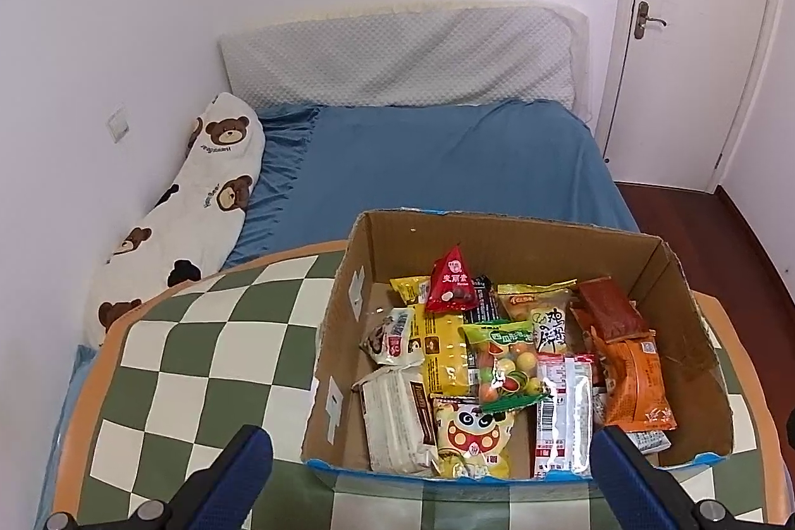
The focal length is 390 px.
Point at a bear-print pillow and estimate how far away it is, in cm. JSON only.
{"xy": [185, 238], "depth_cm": 94.7}
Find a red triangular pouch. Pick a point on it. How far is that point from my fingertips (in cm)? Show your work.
Where the fingertips would meet: pixel (429, 414), depth ≈ 13.1 cm
Red triangular pouch: pixel (455, 279), depth ≈ 36.2 cm
Ahead = object depth − fingertip depth = 36.2 − 13.1 = 23.1 cm
Right of the fingertips ≈ 2.4 cm
Down from the fingertips ≈ -6.7 cm
Total distance = √(ahead² + right² + down²) = √(23.1² + 2.4² + (-6.7)²) = 24.2 cm
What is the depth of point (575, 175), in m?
1.106
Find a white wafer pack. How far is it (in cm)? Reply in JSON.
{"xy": [394, 422], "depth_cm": 31.0}
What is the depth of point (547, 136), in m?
1.254
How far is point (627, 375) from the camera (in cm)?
32.1
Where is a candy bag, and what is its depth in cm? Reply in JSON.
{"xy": [504, 368], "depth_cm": 33.3}
